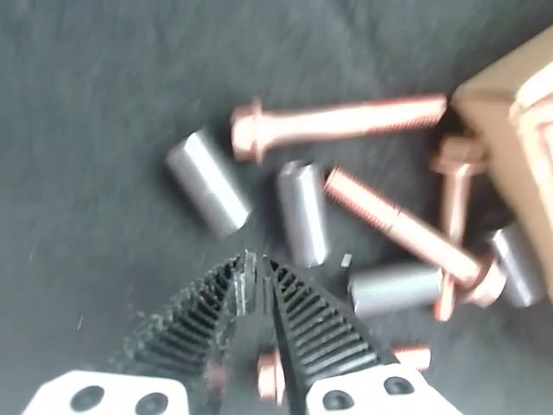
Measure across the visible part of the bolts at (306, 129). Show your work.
Actual size ≈ 7.7 cm
Endpoints: (230, 132), (433, 124)
Size in pixels = √((433 − 230)² + (132 − 124)²) = 203 px
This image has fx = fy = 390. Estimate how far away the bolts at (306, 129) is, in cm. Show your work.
Depth = focal length × actual size / size in pixels = 390 × 7.7 / 203 = 14.8 cm
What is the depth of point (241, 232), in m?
0.167
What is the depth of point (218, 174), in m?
0.148
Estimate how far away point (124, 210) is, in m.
0.163
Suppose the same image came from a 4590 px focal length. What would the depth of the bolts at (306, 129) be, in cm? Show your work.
Depth = focal length × actual size / size in pixels = 4590 × 7.7 / 203 = 174.1 cm
